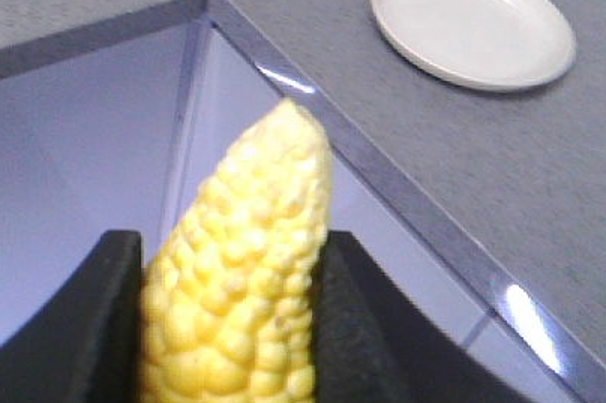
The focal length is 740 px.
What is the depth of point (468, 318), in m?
0.627
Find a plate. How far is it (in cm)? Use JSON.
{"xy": [459, 18], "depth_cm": 77.3}
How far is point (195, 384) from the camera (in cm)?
7.4
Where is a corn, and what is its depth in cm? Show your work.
Pixel: (225, 370)
Endpoints: (142, 289), (307, 295)
Span in the image = √((307 - 142)² + (295 - 289)²) = 165 px
Actual span ≈ 2.3 cm
Depth = focal length × actual span / span in the image = 740 × 2.3 / 165 = 10.3 cm
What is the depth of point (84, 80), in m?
0.760
